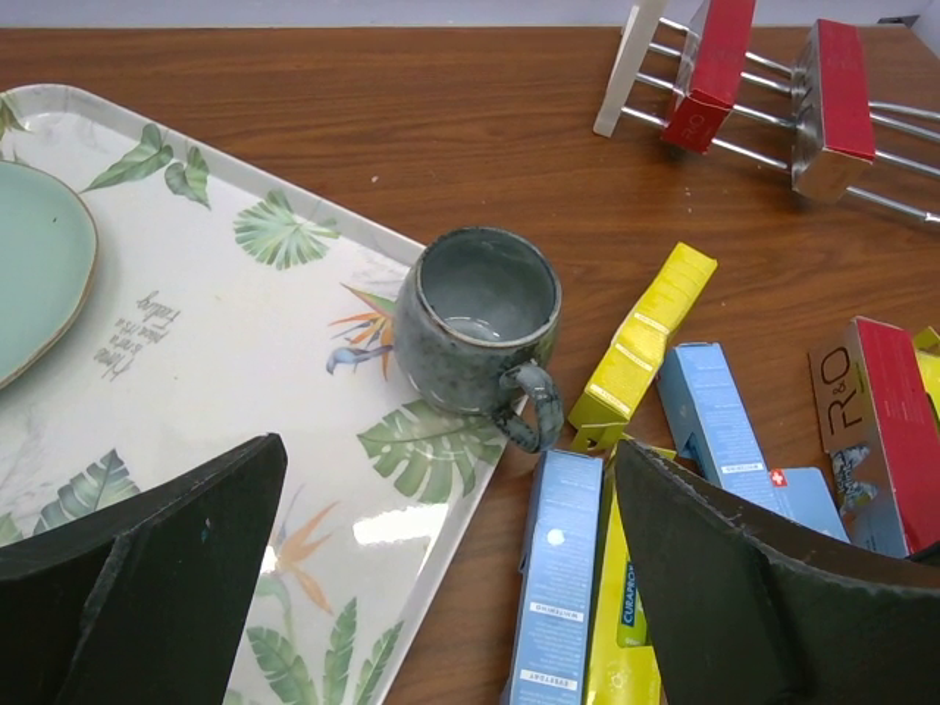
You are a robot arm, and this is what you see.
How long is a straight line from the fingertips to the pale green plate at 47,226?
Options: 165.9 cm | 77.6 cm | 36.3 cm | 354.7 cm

36.3 cm

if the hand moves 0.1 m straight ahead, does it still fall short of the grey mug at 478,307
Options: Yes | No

Yes

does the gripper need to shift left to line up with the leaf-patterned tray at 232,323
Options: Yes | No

Yes

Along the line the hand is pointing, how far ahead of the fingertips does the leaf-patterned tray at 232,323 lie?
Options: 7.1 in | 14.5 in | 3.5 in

7.1 in

